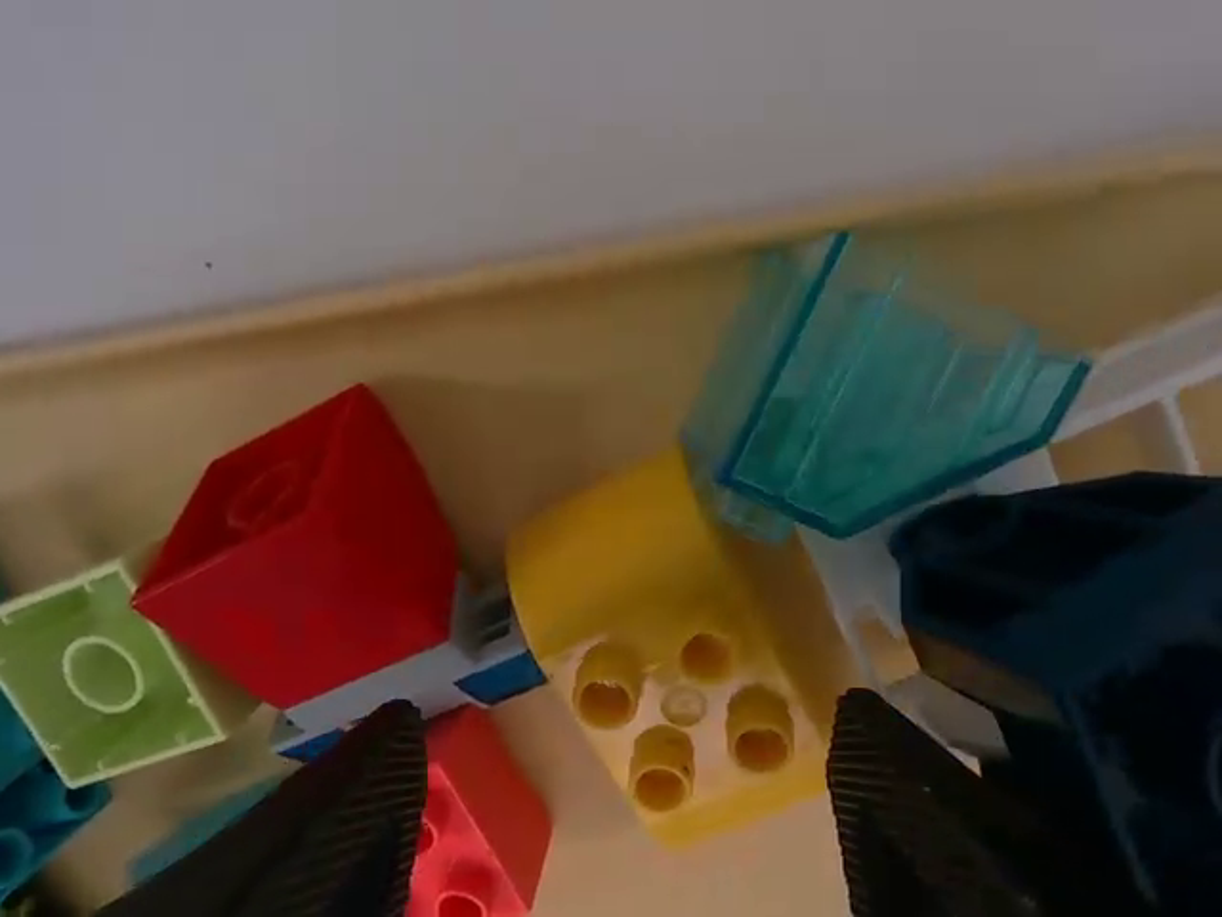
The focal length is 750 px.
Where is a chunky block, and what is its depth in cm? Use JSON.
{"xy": [314, 564], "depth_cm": 10.0}
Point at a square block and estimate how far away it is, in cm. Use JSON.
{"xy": [104, 671], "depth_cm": 11.8}
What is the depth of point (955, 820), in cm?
6.2
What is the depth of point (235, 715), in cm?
11.8
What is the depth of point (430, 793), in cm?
11.8
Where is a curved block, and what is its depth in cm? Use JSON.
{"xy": [610, 554], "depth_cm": 10.9}
